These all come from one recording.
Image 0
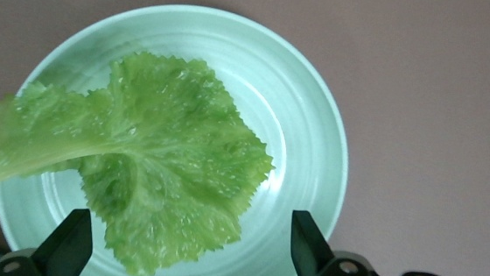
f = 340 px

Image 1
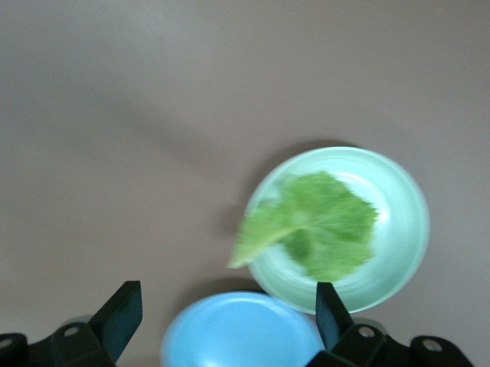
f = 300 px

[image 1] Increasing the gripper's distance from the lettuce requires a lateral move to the left.
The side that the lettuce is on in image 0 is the left.
